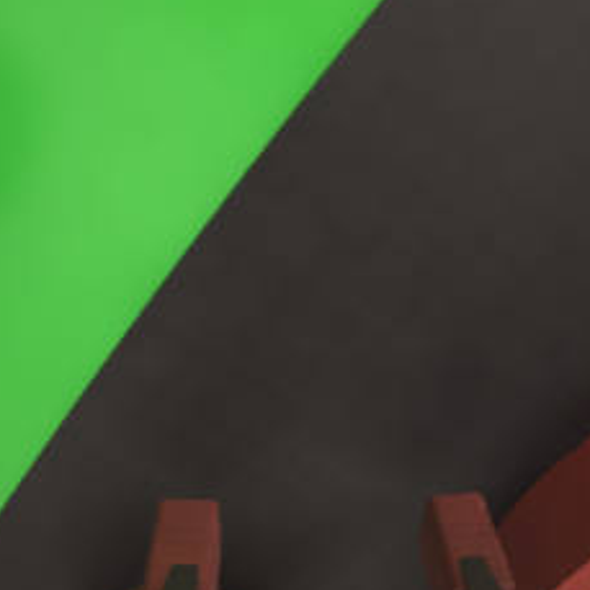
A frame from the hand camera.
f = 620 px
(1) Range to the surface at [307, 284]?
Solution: 9 centimeters.
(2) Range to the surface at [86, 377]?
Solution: 10 centimeters.
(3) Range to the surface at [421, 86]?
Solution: 8 centimeters.
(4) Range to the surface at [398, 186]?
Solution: 9 centimeters.
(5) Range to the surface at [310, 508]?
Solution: 12 centimeters.
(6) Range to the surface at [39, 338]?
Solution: 10 centimeters.
